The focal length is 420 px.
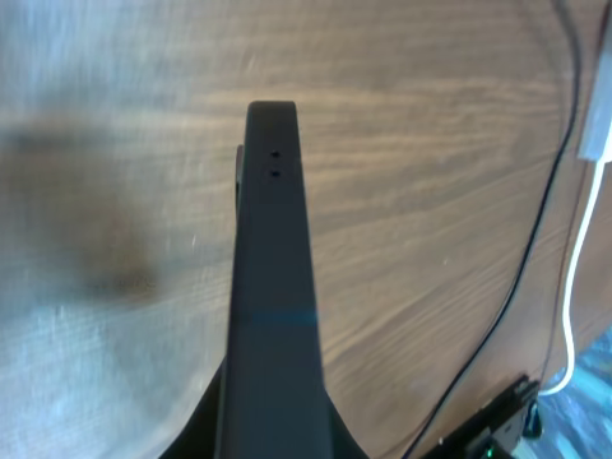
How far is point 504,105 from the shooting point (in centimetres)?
33.9

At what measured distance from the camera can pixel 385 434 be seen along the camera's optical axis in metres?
0.373

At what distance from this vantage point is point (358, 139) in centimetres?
25.0

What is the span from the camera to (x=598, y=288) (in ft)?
2.136

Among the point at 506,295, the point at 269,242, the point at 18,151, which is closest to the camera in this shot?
the point at 269,242

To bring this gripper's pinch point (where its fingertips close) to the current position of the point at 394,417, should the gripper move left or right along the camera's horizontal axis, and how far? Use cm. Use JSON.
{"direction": "right", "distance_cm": 2.6}

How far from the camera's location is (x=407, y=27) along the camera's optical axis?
249 millimetres

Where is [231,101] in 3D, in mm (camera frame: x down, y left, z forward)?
(-60, 35, 192)

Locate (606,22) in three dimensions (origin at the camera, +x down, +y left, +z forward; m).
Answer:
(-0.193, -0.279, 0.406)

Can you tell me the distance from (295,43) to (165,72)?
6.9 cm

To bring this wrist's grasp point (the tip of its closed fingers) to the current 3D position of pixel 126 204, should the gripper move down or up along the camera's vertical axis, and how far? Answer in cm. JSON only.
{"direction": "up", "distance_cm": 4.5}

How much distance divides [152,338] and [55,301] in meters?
0.051

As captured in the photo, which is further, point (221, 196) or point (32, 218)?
point (221, 196)

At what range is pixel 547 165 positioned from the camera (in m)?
0.420

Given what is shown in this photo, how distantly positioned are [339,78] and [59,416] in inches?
8.62

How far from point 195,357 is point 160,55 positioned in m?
0.151

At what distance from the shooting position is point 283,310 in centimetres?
6.8

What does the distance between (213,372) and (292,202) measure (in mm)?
177

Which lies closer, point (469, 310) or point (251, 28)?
point (251, 28)

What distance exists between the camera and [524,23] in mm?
325

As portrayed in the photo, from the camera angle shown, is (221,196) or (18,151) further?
(221,196)

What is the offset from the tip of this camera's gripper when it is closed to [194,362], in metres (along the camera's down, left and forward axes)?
(0.038, 0.052, 0.125)

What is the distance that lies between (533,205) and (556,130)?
7.4 centimetres

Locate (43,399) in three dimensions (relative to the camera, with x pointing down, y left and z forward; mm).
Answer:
(76, 116, 174)

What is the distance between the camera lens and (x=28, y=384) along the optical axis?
0.551 ft

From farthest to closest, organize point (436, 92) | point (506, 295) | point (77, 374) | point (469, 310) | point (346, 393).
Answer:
point (506, 295) > point (469, 310) > point (346, 393) > point (436, 92) > point (77, 374)

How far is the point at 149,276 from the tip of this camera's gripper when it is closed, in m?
0.116
